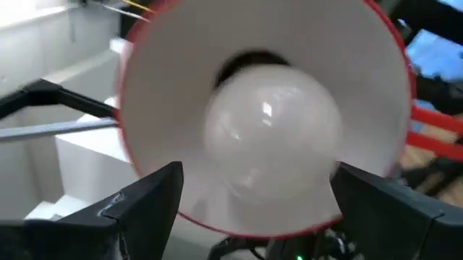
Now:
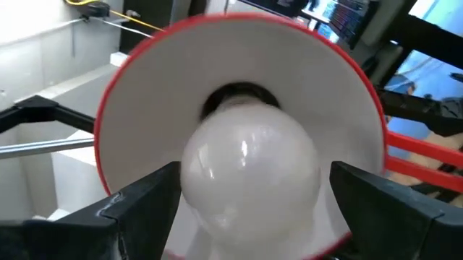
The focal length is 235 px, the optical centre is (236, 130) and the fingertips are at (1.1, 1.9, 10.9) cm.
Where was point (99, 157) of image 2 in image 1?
[123, 129]
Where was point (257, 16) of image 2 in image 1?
out of view
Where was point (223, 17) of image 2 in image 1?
out of view
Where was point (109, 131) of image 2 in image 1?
[130, 103]
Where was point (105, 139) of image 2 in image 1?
[128, 111]
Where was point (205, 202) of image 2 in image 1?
[228, 164]
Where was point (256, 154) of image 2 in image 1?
[280, 113]
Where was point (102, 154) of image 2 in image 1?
[126, 125]
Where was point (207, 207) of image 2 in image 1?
[230, 168]
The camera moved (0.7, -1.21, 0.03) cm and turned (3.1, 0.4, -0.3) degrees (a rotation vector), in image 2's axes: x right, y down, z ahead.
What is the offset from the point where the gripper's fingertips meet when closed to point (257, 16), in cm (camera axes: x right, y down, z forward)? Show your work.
In image 1: out of view, so can't triangulate
Depth by eye: about 9.9 cm
Right of the camera = (x - centre x) * depth / focal length = (257 - 236) * 9.9 / 235 = 0.9 cm
Down from the camera = (y - centre y) * depth / focal length = (16 - 130) * 9.9 / 235 = -4.8 cm
From the fingertips = (right, down, depth) - fingertips = (0.9, -4.8, 9.9) - (1.1, 1.9, 10.9) = (-0.2, -6.7, -1.0) cm
Between the fingers? no
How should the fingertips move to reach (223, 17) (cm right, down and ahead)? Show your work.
In image 1: out of view, so can't triangulate
Depth by eye: about 10.0 cm
Right of the camera = (x - centre x) * depth / focal length = (223 - 236) * 10.0 / 235 = -0.6 cm
Down from the camera = (y - centre y) * depth / focal length = (17 - 130) * 10.0 / 235 = -4.8 cm
From the fingertips = (right, down, depth) - fingertips = (-0.6, -4.8, 10.0) - (1.1, 1.9, 10.9) = (-1.7, -6.7, -0.9) cm
Between the fingers? no
